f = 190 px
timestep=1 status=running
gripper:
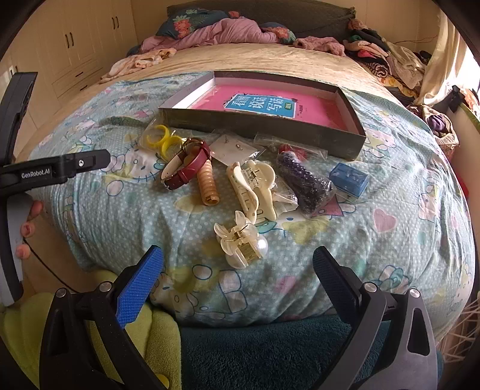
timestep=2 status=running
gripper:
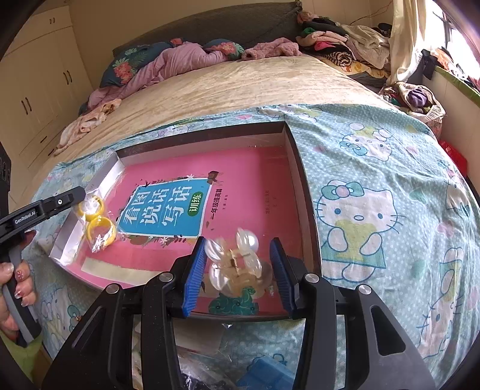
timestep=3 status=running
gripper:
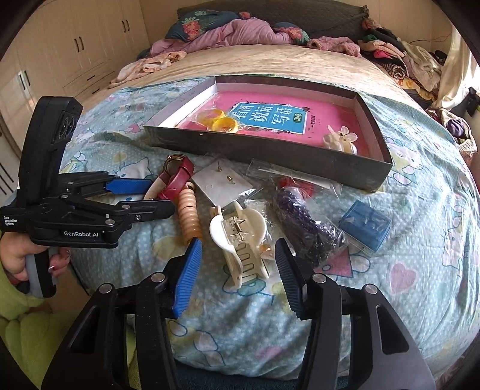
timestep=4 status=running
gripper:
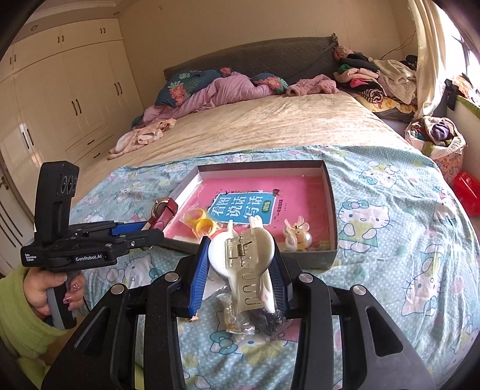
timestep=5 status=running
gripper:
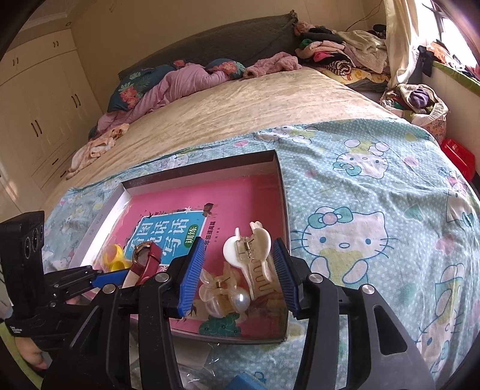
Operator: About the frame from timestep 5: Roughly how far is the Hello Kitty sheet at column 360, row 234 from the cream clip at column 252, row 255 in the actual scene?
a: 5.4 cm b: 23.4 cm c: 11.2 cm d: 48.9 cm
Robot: c
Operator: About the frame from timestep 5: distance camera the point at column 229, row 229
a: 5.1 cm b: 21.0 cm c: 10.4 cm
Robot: b
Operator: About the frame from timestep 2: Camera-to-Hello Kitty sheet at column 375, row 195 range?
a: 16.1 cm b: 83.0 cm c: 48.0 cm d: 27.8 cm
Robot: a
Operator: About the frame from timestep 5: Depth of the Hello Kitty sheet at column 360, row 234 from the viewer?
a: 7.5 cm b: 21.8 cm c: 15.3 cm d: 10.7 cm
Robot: c
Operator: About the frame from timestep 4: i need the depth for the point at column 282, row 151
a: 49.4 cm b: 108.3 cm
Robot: a
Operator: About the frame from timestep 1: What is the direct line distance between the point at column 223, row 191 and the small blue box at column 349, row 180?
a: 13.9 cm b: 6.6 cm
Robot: a
